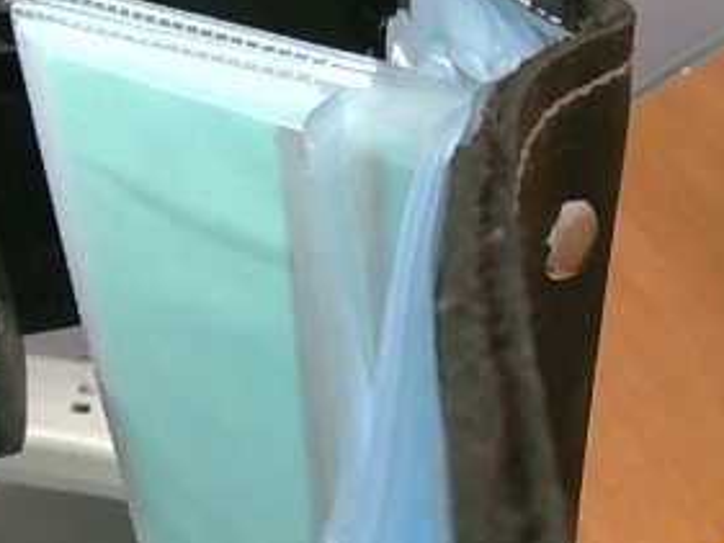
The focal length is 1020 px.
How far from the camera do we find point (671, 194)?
0.63 m

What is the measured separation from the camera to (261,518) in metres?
0.12

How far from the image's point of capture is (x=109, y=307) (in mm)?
116

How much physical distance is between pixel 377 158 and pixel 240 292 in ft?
0.08

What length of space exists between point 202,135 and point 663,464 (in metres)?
0.46

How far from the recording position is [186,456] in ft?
0.40

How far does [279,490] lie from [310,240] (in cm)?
3.5

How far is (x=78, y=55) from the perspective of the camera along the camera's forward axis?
10.4 cm

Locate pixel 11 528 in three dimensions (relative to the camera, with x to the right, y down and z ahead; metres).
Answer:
(-0.246, 0.182, 0.720)

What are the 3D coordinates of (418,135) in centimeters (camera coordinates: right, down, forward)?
(0.5, -1.1, 8.3)

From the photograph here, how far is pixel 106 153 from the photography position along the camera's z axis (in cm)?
10.6

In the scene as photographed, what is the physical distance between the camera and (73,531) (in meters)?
0.69

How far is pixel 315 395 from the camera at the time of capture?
10.1cm

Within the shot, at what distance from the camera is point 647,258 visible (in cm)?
60.6

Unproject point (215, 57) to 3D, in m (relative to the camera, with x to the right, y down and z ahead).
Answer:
(-0.014, -0.020, 0.099)

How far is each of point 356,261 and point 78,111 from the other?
35mm

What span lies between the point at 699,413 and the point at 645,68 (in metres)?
0.35
